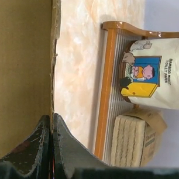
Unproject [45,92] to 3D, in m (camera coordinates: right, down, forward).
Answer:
(-0.031, 0.002, 0.160)

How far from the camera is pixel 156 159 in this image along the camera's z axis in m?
0.587

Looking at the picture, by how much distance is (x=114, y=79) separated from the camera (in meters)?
0.417

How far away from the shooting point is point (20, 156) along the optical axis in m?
0.080

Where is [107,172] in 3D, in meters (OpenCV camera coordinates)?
(0.003, 0.012, 0.034)

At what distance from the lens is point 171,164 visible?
1.898ft

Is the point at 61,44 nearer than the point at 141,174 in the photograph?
No

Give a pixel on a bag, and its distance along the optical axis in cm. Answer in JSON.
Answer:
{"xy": [160, 73], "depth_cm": 38.5}

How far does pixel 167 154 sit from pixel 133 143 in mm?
193

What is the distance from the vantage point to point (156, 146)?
51.1 cm

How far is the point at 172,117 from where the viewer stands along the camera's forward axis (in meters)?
0.555

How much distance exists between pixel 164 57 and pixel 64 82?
0.565ft

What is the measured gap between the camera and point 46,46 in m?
0.157

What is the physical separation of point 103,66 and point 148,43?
8.8 cm

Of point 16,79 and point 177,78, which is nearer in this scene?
point 16,79

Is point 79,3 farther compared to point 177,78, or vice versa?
point 177,78

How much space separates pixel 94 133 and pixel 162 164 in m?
0.262

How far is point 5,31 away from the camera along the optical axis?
0.172 m
